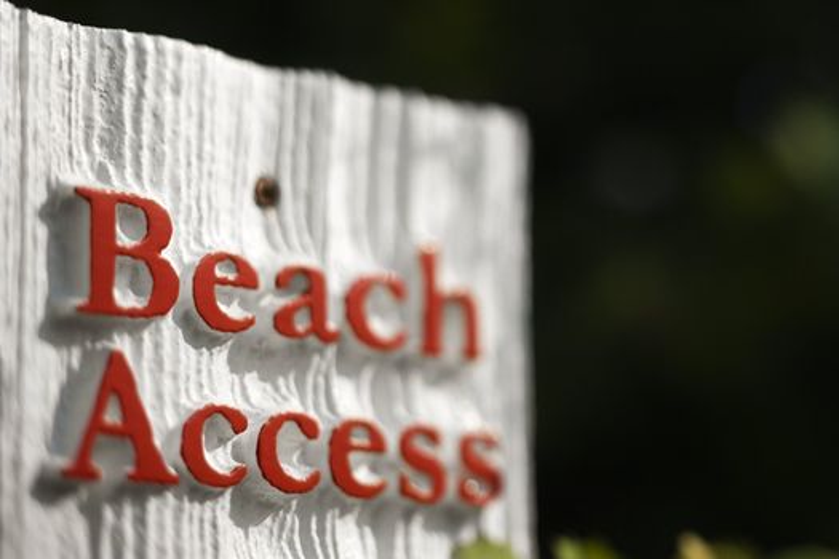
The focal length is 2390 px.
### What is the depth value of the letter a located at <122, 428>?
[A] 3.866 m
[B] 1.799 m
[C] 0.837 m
[C]

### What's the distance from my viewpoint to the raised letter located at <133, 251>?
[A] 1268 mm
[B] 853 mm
[B]

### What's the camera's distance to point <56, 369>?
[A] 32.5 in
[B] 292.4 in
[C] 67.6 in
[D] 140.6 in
[A]

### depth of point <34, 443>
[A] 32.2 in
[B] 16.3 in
[A]

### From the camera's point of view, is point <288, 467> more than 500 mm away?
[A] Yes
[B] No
[A]

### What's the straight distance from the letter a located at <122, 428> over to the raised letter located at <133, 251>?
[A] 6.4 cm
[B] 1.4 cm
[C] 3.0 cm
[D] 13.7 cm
[A]

